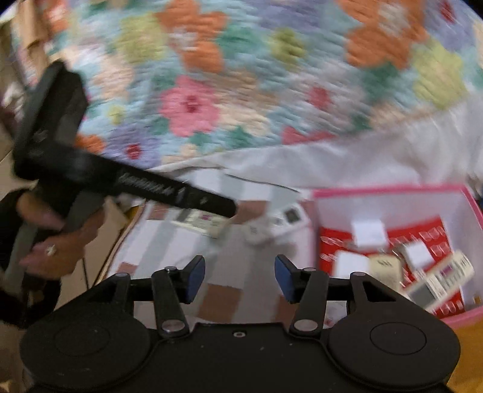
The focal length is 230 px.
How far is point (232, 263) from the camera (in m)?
0.42
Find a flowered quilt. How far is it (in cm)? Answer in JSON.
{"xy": [183, 79], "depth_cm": 44.7}
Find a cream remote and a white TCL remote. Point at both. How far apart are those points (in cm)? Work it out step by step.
Cream remote: at (210, 224), depth ≈ 48.0 cm
White TCL remote: at (282, 221), depth ≈ 42.7 cm
Gap in the image plane ≈ 14.5 cm
Depth gap = 48.0 - 42.7 = 5.3 cm
Total distance = √(gap in the image plane² + depth gap²) = √(14.5² + 5.3²) = 15.4 cm
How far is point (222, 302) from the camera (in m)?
0.37
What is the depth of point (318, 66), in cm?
26.1
